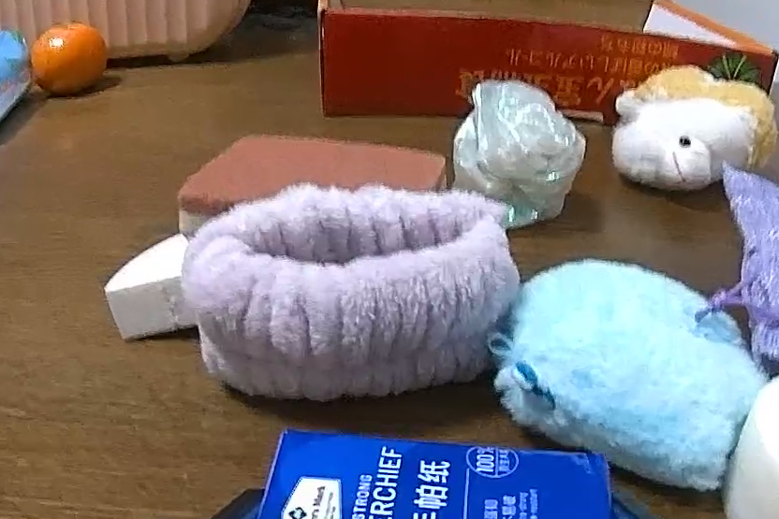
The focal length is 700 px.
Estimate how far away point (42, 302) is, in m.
0.248
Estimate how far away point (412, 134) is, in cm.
41.7
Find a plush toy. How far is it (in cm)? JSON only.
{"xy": [693, 136], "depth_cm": 35.0}
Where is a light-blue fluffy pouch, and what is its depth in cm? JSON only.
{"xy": [620, 369], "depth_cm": 18.5}
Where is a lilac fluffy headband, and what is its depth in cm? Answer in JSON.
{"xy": [348, 299], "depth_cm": 18.0}
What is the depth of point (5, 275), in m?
0.263
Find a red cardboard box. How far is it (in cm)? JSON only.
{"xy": [536, 55], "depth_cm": 42.8}
